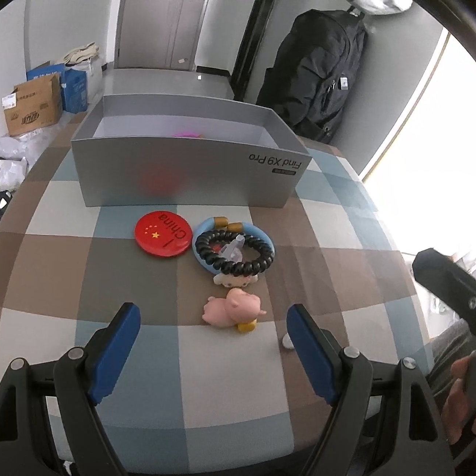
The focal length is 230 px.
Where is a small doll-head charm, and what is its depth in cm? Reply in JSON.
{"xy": [237, 281], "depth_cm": 14.1}
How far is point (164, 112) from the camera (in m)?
0.19
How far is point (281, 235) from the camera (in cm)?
18.6
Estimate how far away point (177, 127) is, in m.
0.21
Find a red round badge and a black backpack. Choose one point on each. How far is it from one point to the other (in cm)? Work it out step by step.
Red round badge: at (163, 233), depth ≈ 15.5 cm
Black backpack: at (319, 73), depth ≈ 32.2 cm
Gap across the image ≈ 43.8 cm
Depth gap = 32.2 - 15.5 = 16.7 cm
Straight-line distance = sqrt(gap across the image^2 + depth gap^2) = sqrt(43.8^2 + 16.7^2) = 46.9 cm
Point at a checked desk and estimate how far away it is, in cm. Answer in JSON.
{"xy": [66, 256], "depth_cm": 13.4}
